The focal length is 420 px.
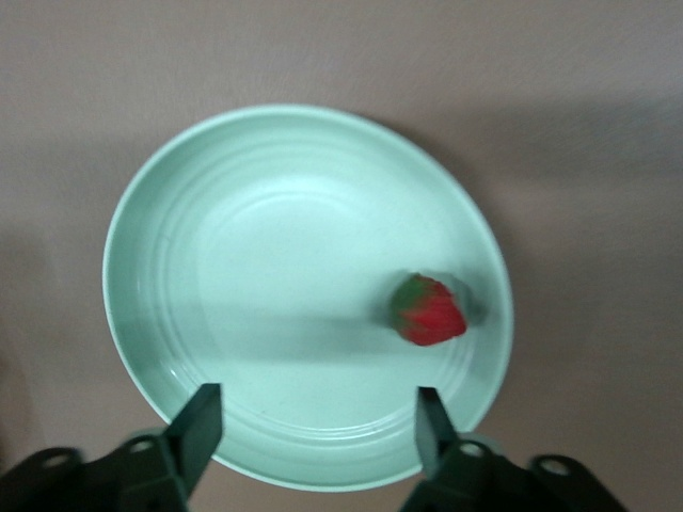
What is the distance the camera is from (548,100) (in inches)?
6.80

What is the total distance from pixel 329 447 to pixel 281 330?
0.073m

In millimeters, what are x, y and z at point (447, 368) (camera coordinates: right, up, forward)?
(51, -54, 206)

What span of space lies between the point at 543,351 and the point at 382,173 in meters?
0.121

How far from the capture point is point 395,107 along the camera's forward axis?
0.183 m

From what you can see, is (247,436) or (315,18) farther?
(247,436)

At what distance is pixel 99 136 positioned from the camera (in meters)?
0.212

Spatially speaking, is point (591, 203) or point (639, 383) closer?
point (591, 203)

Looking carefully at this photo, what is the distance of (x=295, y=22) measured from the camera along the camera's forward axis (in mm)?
180

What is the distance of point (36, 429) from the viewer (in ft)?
0.943

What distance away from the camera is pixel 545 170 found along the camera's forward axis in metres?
0.181

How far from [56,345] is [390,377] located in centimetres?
21.2

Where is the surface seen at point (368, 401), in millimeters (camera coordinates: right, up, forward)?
(13, -76, 223)

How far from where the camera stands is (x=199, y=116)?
0.200m

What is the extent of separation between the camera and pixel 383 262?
200 mm

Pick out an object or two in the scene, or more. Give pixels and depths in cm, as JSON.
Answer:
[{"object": "plate", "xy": [171, 256], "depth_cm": 21.4}]

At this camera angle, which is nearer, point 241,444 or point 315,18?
point 315,18

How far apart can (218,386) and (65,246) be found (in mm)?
150
